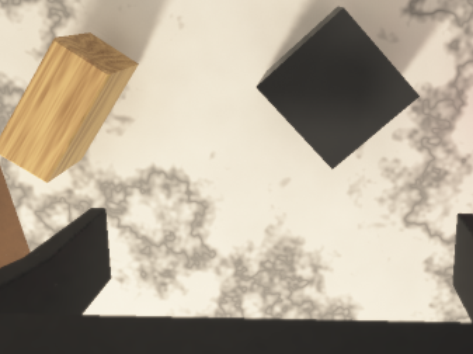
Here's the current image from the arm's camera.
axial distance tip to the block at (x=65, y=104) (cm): 11.5
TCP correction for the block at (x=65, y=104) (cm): left: 11.8 / up: 2.0
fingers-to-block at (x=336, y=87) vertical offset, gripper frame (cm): up: 3.1
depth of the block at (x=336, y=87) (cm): 23.3
